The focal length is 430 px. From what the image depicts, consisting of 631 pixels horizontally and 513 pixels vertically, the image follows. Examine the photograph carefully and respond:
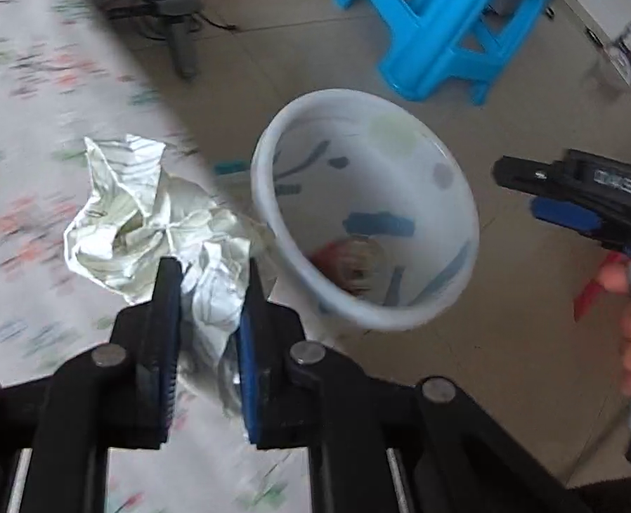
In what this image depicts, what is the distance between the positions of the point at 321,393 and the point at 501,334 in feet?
2.62

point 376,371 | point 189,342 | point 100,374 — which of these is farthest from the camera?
point 376,371

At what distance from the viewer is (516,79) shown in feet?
4.23

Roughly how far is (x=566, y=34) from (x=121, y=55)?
2.76 metres

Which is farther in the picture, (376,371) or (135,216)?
(376,371)

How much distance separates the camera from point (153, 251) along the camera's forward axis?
11.9 cm

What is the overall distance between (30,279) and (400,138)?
0.30 m

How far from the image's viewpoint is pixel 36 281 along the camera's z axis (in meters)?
0.17

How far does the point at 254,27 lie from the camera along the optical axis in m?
0.79

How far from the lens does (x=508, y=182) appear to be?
24.5cm

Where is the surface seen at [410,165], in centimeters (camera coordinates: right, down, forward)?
(8.6, -7.7, 37.5)

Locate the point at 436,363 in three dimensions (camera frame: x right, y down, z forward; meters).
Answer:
(0.202, 0.178, 0.674)

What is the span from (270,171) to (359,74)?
69.7 cm

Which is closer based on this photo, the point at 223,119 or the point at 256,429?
the point at 256,429

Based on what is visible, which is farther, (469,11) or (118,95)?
(469,11)

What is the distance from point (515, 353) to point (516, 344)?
0.057 feet

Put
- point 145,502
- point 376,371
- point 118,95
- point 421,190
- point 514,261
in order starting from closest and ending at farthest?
point 145,502, point 118,95, point 421,190, point 376,371, point 514,261

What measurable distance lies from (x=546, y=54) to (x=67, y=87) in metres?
2.04

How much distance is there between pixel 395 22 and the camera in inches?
33.22

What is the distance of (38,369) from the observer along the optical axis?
157 millimetres

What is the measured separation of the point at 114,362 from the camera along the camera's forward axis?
72mm

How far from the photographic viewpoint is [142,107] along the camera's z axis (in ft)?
0.76

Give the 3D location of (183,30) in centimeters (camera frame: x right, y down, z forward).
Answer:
(-20.4, -36.5, 60.8)
